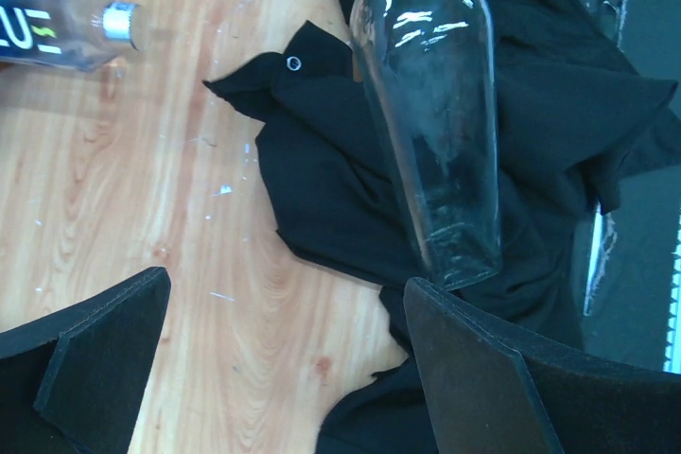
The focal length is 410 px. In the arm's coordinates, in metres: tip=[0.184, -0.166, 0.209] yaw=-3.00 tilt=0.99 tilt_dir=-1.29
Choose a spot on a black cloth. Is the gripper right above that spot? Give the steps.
Black cloth: pixel (590, 128)
Where the gripper would land: (337, 278)
Error right in the picture ≈ 0.160 m
Error up in the picture ≈ 0.092 m
Picture right, in the arm's axes = (cos(yaw), sin(yaw)) = (cos(-3.00), sin(-3.00)) = (-0.990, -0.141)
Picture up, in the arm's axes = (-sin(yaw), cos(yaw)) = (0.141, -0.990)
Move = error right · picture right + error up · picture up = 0.160 · (-0.990, -0.141) + 0.092 · (0.141, -0.990) = (-0.145, -0.114) m
Target = tip + move = (0.184, -0.166) + (-0.145, -0.114) = (0.039, -0.280) m
Distance to move = √((-0.145)² + (-0.114)²) = 0.184 m
Lined up (within 0.02 m)? 0.184 ≥ 0.02, so no
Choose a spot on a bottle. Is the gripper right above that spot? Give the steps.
Bottle: pixel (63, 33)
Where the gripper would land: (337, 278)
Error right in the picture ≈ -0.194 m
Error up in the picture ≈ 0.178 m
Picture right, in the arm's axes = (cos(yaw), sin(yaw)) = (cos(-3.00), sin(-3.00)) = (-0.990, -0.141)
Picture up, in the arm's axes = (-sin(yaw), cos(yaw)) = (0.141, -0.990)
Move = error right · picture right + error up · picture up = -0.194 · (-0.990, -0.141) + 0.178 · (0.141, -0.990) = (0.217, -0.149) m
Target = tip + move = (0.184, -0.166) + (0.217, -0.149) = (0.401, -0.315) m
Distance to move = √(0.217² + (-0.149)²) = 0.263 m
Lined up (within 0.02 m)? 0.263 ≥ 0.02, so no
